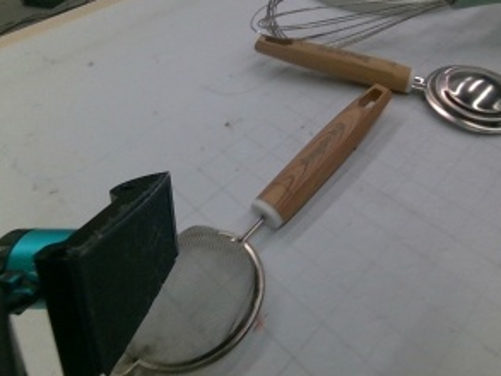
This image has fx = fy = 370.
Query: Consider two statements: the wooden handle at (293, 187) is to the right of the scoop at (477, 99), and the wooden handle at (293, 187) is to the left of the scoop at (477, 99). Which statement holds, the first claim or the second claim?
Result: the second claim
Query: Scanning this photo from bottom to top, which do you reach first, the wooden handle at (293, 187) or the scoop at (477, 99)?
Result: the wooden handle
